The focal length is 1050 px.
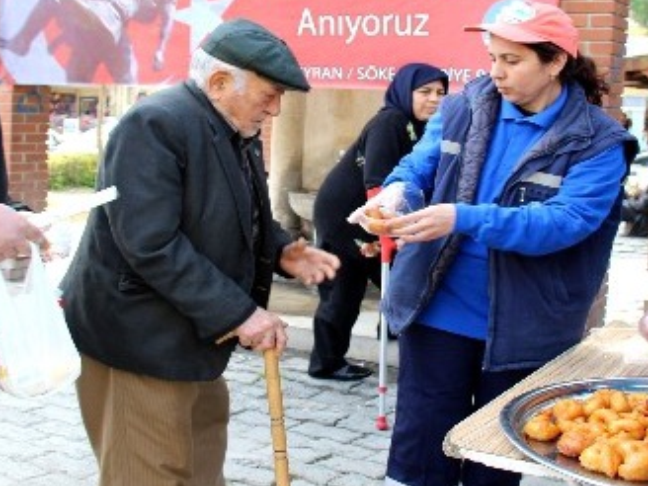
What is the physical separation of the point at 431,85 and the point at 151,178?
3166 millimetres

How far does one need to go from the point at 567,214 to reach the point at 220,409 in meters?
1.42

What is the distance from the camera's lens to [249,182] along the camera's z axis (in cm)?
329

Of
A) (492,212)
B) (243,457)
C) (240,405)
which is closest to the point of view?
(492,212)

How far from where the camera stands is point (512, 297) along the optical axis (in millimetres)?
3143

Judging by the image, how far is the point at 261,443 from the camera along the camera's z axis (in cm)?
519

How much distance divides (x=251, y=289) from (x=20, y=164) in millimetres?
5999

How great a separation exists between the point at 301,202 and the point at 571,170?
5911 millimetres

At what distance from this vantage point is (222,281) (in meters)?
3.03

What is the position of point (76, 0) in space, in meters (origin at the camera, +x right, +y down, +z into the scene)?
(-1.84, -1.79, 7.79)

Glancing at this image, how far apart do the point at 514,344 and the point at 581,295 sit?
31 cm

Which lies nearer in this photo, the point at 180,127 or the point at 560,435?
the point at 560,435

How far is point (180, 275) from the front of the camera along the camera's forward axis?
2972mm

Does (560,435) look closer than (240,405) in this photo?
Yes

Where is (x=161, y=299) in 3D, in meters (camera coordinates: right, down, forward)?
(-0.48, 0.17, 3.13)

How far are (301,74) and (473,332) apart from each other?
956 millimetres

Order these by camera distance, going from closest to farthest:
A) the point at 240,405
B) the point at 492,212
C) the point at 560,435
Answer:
1. the point at 560,435
2. the point at 492,212
3. the point at 240,405

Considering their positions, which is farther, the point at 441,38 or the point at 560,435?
the point at 441,38

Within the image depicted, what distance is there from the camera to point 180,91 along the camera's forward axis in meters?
3.09

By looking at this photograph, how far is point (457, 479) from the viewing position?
134 inches

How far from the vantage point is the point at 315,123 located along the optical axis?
9.31m

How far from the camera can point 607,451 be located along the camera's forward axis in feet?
6.91

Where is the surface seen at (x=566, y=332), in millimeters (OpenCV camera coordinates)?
(755, 280, 3267)
